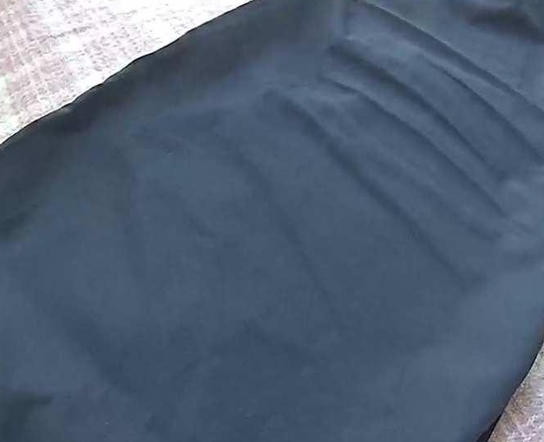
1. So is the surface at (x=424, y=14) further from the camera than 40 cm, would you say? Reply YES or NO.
NO
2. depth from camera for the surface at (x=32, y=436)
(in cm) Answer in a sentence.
The surface at (x=32, y=436) appears at a camera distance of 14.4 cm.
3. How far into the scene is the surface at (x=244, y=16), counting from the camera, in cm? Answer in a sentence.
From where the picture was taken, the surface at (x=244, y=16) is about 24.6 cm away.
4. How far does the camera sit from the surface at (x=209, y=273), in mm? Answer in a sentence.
The camera is separated from the surface at (x=209, y=273) by 175 mm.
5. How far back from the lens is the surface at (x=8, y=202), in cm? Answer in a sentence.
The distance from the camera to the surface at (x=8, y=202) is 18.9 cm.
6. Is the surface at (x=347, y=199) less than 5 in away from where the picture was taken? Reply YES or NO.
NO
